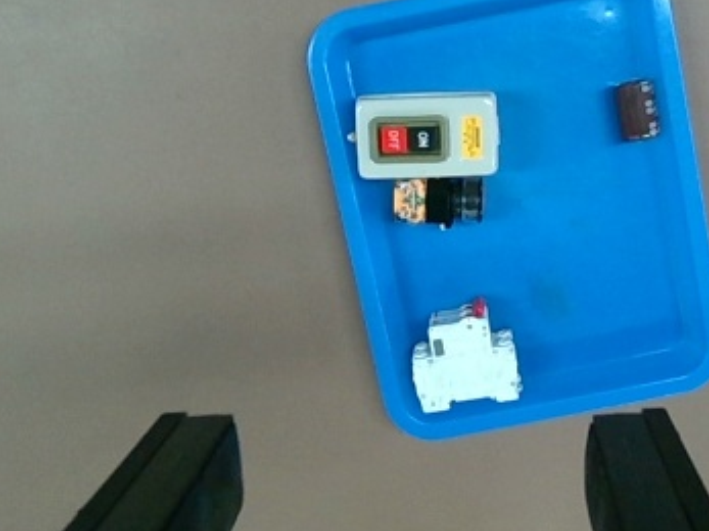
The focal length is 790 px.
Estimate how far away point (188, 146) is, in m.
0.61
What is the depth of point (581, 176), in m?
0.61
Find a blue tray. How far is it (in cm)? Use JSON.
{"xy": [587, 258], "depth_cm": 61.8}
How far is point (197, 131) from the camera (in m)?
0.61
